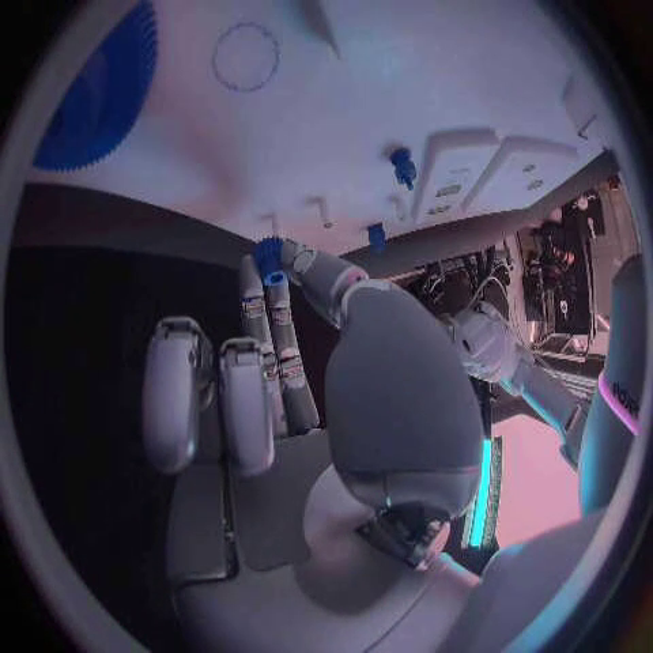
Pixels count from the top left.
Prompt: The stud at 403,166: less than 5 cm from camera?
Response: Nope

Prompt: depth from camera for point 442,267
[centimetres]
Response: About 112.5 cm

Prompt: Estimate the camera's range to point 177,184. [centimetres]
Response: About 7.2 cm

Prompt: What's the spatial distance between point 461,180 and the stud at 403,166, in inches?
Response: About 2.8 in

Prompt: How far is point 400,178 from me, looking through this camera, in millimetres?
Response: About 100 mm

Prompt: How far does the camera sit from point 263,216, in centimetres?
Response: About 13.6 cm

